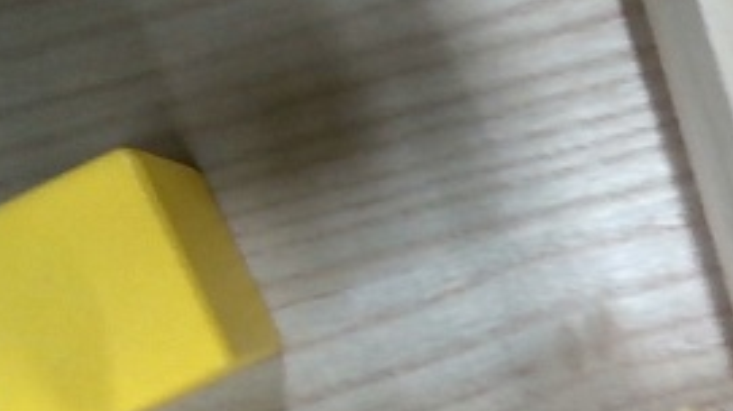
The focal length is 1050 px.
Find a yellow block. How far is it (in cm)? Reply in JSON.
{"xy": [98, 298], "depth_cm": 20.8}
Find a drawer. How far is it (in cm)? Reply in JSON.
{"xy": [461, 71], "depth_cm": 25.5}
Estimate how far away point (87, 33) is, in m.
0.257
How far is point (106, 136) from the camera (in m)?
0.257
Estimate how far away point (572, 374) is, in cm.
25.3
